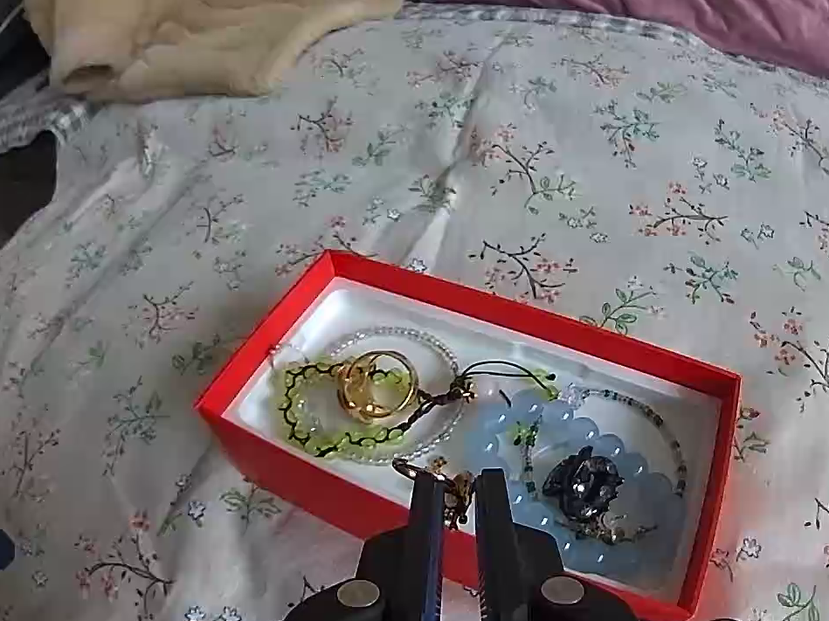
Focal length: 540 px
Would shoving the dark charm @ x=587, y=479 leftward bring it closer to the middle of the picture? yes
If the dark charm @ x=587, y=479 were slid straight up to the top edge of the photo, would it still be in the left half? no
